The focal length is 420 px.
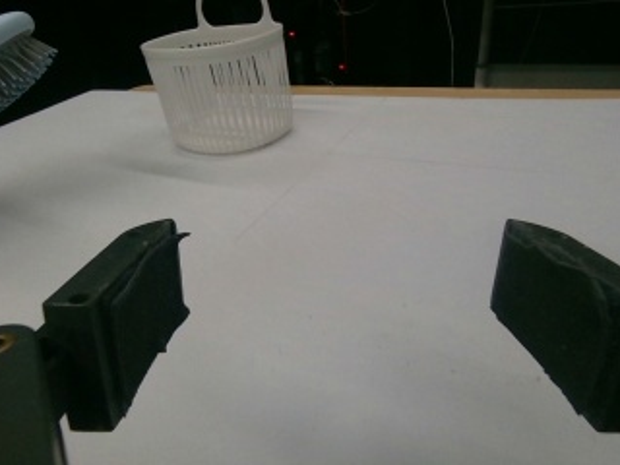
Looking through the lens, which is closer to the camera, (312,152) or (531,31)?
(312,152)

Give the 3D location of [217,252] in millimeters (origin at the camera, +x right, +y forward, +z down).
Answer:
(-56, 254, 12)

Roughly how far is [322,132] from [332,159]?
6.5cm

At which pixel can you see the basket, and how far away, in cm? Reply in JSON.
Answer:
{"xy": [223, 82], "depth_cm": 33.9}

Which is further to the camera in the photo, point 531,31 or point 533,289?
point 531,31

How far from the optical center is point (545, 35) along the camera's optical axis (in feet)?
4.58

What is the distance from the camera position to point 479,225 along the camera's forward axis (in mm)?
243

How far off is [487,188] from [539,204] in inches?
1.32

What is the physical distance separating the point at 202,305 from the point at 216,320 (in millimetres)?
16

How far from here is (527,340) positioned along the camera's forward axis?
0.09 m

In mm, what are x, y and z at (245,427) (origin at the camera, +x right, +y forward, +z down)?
(-25, 159, 74)

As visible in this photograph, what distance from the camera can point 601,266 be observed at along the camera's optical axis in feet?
0.25

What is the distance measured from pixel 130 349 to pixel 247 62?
0.31 metres

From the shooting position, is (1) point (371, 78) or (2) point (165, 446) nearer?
(2) point (165, 446)

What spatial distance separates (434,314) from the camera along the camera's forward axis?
0.630 feet

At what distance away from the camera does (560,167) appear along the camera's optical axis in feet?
0.94

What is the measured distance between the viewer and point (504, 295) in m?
0.10

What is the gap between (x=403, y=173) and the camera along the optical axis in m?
0.31
